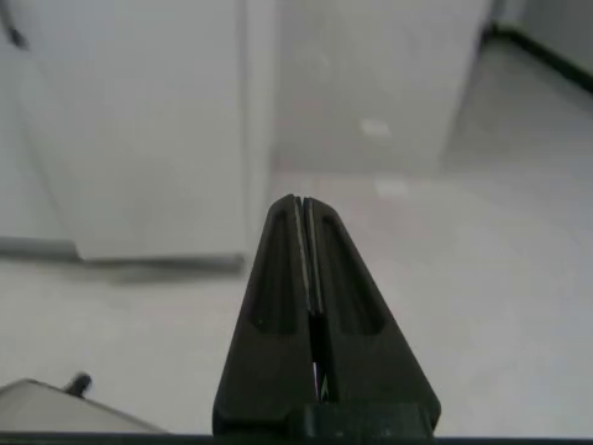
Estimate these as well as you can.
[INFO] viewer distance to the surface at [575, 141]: 1515 mm.
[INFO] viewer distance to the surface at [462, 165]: 1388 mm.
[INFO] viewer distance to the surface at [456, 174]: 1347 mm.
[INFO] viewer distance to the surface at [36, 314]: 894 mm.
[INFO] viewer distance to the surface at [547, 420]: 767 mm.
